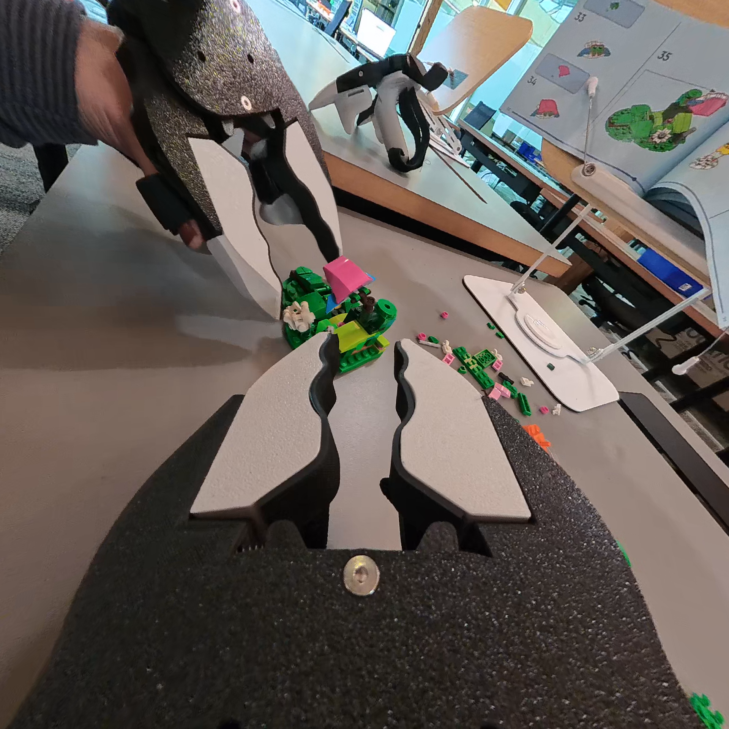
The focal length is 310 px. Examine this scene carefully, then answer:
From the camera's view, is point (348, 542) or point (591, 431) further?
point (591, 431)

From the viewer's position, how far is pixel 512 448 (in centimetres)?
7.6

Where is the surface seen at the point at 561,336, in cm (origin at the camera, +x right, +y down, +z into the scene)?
(29.2, -4.2, 45.2)

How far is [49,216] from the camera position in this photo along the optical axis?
0.188 meters

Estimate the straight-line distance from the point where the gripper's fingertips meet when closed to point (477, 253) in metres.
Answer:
0.471

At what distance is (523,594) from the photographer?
0.047 meters

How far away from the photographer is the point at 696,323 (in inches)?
53.32

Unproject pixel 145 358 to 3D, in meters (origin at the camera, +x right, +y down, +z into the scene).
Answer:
(-0.114, -0.003, 0.159)

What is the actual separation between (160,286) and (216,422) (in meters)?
0.154

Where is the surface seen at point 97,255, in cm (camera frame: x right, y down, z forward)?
(-16.2, -6.6, 18.5)

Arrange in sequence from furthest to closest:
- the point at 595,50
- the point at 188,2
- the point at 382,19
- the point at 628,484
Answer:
the point at 382,19
the point at 595,50
the point at 628,484
the point at 188,2

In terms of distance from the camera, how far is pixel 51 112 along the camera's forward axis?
0.147 meters

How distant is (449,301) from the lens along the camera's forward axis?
367mm

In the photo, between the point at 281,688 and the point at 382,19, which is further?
the point at 382,19

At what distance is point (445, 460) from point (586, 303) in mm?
3024

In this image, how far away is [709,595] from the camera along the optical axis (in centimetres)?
24.0

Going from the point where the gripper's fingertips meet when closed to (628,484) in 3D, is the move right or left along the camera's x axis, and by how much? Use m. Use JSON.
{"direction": "right", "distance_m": 0.250}

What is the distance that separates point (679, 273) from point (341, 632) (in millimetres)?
1937

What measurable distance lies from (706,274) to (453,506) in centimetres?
38.9

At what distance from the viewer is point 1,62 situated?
133mm

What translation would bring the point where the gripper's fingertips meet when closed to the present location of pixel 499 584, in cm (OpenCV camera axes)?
(2.1, 4.5, -9.5)

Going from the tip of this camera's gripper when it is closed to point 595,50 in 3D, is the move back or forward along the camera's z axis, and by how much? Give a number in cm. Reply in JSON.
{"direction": "forward", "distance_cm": 16.7}

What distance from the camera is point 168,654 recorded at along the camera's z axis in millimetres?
41

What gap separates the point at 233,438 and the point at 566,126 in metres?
0.445

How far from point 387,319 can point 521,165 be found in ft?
7.813

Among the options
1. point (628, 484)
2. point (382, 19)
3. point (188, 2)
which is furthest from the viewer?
point (382, 19)
